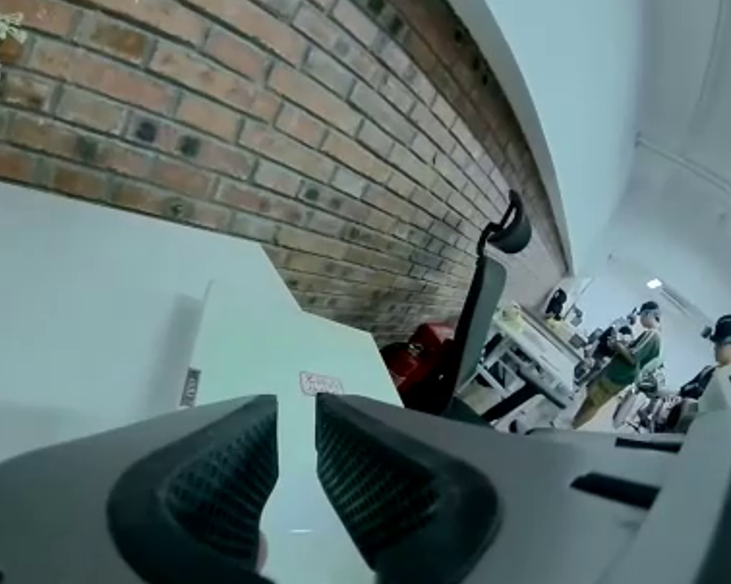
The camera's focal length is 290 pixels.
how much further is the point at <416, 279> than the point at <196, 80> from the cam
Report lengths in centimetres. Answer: About 91.2 centimetres further away.
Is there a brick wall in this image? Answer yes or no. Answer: yes
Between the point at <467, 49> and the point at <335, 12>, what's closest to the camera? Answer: Going with the point at <335, 12>.
